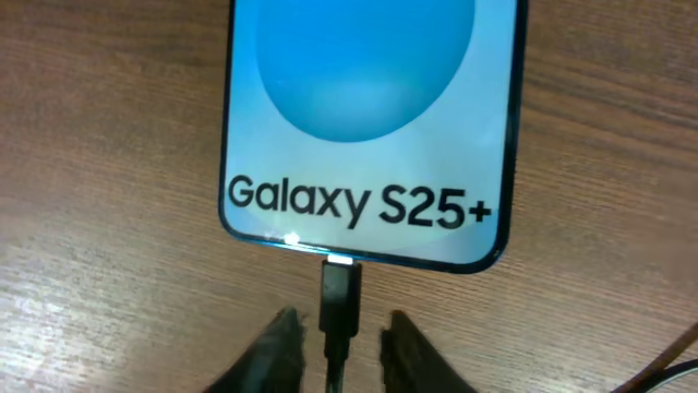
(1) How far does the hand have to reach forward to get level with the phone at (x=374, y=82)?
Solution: 12mm.
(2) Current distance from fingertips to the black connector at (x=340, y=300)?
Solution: 12mm.
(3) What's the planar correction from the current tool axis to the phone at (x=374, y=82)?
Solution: 7mm to the right, then 61mm up.
